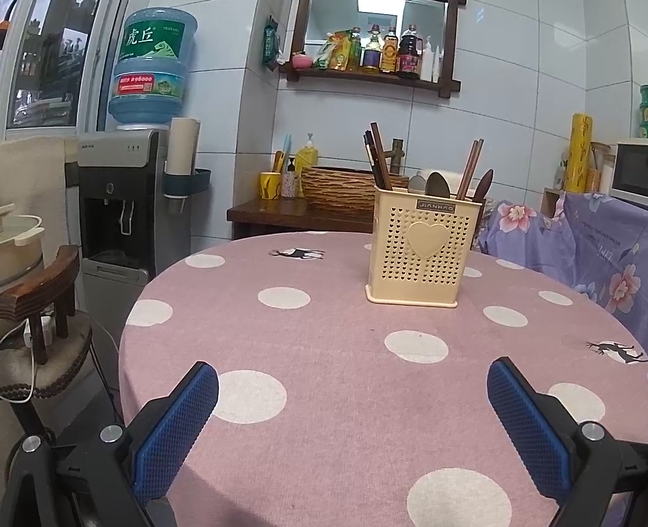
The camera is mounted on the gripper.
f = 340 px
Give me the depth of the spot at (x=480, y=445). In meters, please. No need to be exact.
In camera coordinates, the spot at (x=480, y=445) has a depth of 0.21 m.

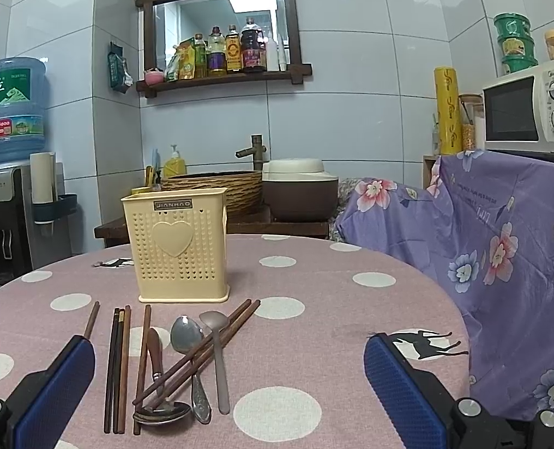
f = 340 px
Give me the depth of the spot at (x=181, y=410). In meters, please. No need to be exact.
In camera coordinates, the spot at (x=181, y=410) has a depth of 0.22 m.

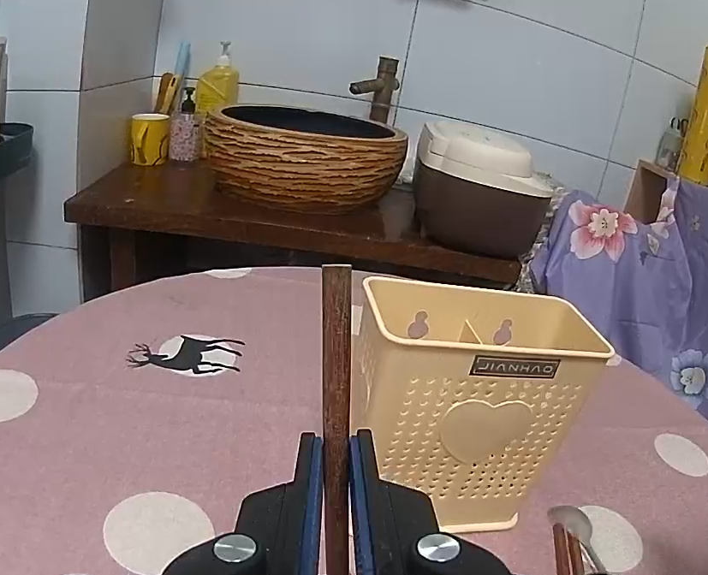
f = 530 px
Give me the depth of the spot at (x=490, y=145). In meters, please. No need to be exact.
In camera coordinates, the spot at (x=490, y=145) has a depth of 0.79 m.

